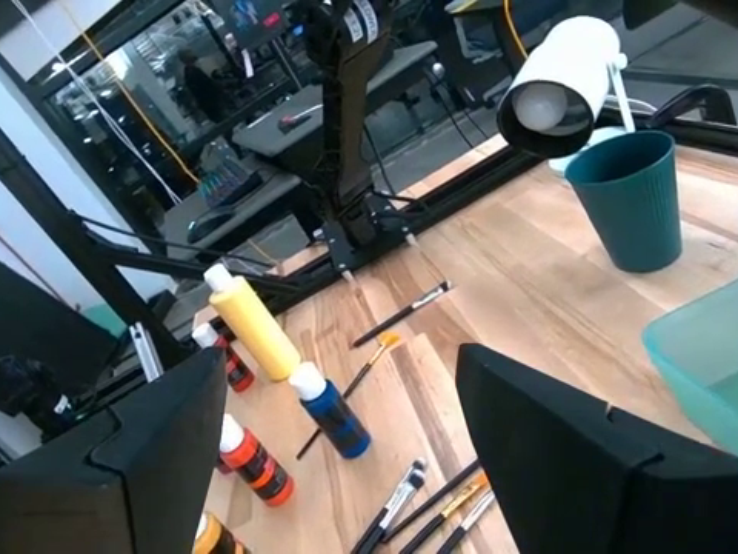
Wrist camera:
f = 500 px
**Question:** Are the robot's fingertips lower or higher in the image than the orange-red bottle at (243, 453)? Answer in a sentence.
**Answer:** In the image, the robot's fingertips appear higher than the orange-red bottle at (243, 453).

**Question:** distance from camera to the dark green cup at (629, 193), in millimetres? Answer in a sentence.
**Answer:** The dark green cup at (629, 193) is at a depth of 400 mm.

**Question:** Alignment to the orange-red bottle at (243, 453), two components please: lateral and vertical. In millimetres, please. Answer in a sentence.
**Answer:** The end effector points straight at the orange-red bottle at (243, 453) after shifting 64 mm to the left and 245 mm down.

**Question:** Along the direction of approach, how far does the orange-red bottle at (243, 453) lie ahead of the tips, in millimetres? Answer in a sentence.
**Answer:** Depth-wise, along the approach, the orange-red bottle at (243, 453) lies in front of the fingers by 260 mm.

